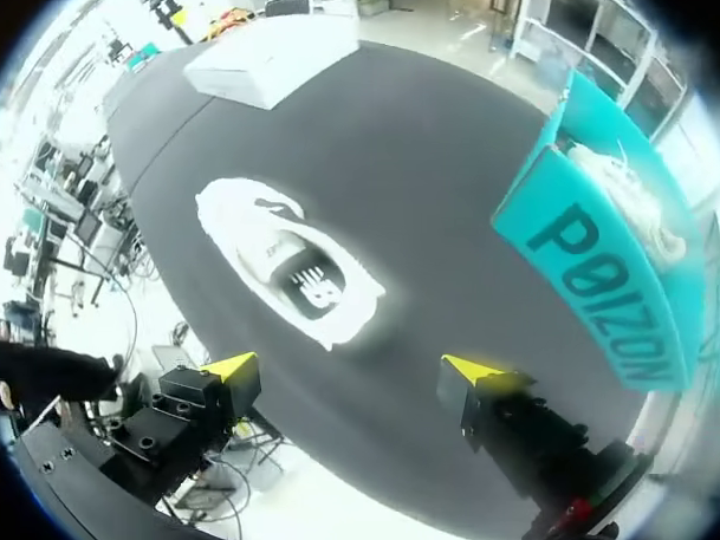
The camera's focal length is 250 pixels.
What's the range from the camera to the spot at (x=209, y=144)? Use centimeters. 38.7 cm
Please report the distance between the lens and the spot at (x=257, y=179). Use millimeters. 343 mm
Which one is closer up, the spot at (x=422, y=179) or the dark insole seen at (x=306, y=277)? The dark insole seen at (x=306, y=277)
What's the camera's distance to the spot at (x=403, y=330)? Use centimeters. 26.9 cm
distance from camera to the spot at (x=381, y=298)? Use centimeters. 28.0 cm
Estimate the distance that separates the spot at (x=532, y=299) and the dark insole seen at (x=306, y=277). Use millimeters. 274 mm
